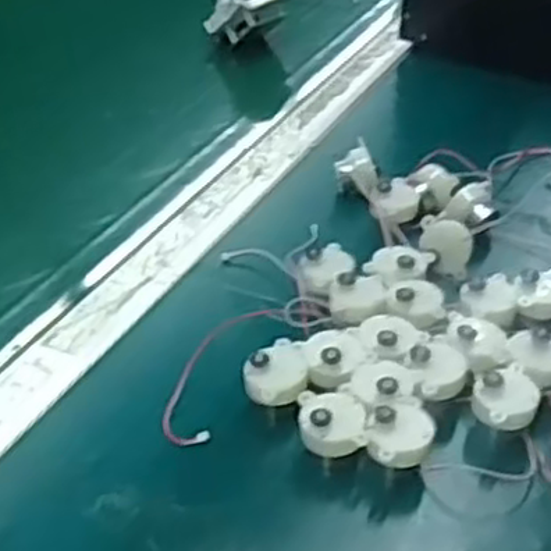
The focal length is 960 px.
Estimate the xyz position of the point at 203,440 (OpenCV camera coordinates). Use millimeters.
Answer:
(-36, 83, 481)

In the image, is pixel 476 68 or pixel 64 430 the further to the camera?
pixel 476 68

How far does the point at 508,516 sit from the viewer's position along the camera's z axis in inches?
17.59

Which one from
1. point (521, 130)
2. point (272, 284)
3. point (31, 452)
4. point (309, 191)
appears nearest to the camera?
point (31, 452)

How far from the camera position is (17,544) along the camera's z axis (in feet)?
1.407

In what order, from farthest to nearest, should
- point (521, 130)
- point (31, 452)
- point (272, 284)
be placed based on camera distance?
point (521, 130), point (272, 284), point (31, 452)

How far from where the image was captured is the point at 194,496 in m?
0.458

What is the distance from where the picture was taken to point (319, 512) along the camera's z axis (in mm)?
455

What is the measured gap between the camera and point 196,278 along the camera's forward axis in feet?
1.964

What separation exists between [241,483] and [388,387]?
0.284 ft

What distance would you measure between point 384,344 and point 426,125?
40.7 centimetres

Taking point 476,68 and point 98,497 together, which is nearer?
point 98,497

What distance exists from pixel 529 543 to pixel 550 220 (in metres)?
0.283

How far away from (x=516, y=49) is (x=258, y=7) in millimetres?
226

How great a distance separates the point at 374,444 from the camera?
1.472ft

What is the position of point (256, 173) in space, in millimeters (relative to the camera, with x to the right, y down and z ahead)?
(-13, -74, 699)

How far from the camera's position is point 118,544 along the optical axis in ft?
1.414

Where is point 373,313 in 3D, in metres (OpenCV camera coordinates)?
(0.055, 0.022, 0.537)

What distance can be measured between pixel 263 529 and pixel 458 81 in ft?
1.745

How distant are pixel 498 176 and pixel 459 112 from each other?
17.2 centimetres

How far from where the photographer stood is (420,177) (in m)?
0.644

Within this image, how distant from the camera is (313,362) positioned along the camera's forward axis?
0.492 m

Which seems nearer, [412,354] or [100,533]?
[100,533]
